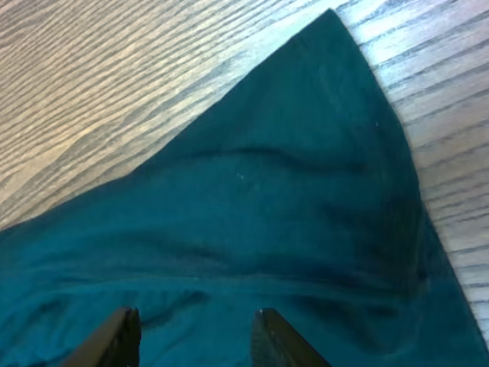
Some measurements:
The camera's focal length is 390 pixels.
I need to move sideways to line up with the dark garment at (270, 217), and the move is 1.6 in right.
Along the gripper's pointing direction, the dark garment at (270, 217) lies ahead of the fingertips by 4.2 in.
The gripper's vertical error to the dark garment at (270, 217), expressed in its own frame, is 1.1 in down.
